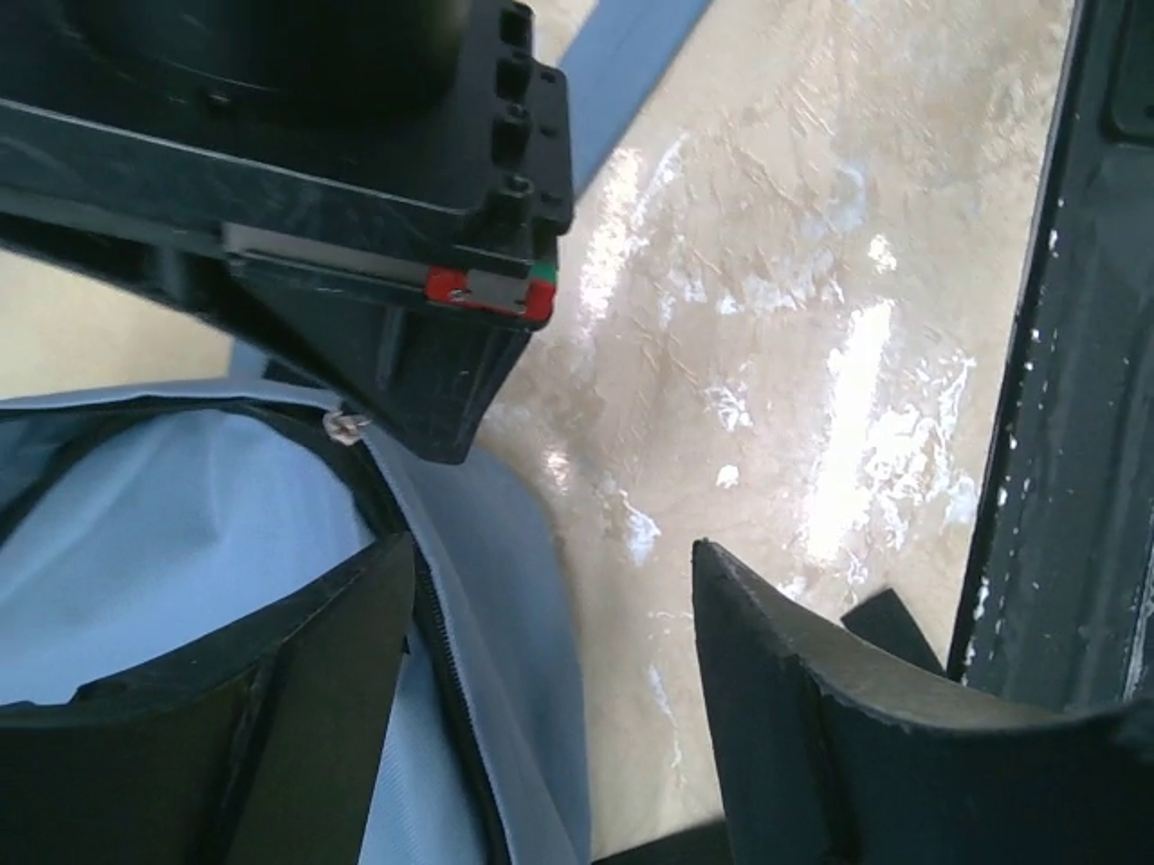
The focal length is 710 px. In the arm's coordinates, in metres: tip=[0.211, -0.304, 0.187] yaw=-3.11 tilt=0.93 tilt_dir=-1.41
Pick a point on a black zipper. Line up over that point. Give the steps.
Black zipper: pixel (298, 422)
Spot straight below the gripper: (630, 520)
Offset right in the image ~ -0.086 m
Offset up in the image ~ 0.033 m
Image right, in the arm's axes = (cos(yaw), sin(yaw)) = (cos(-3.11), sin(-3.11)) = (-1.000, -0.032)
Image up, in the arm's axes = (-sin(yaw), cos(yaw)) = (0.032, -1.000)
Move = offset right * image right + offset up * image up = -0.086 * (-1.000, -0.032) + 0.033 * (0.032, -1.000) = (0.087, -0.030) m
Goal = tip + move = (0.211, -0.304) + (0.087, -0.030) = (0.298, -0.334) m
Length of the move = sqrt(0.087**2 + (-0.030)**2) = 0.092 m
Lined up before the move (within 0.02 m)? 0.092 >= 0.02, so no
